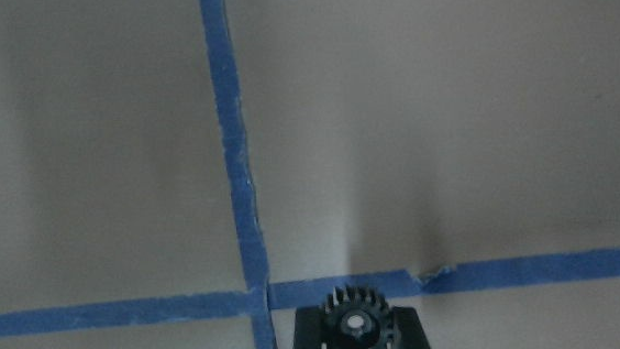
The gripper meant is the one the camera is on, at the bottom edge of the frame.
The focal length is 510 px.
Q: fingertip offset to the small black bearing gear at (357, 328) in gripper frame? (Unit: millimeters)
Right by 0 millimetres, up by 6 millimetres and back by 5 millimetres.

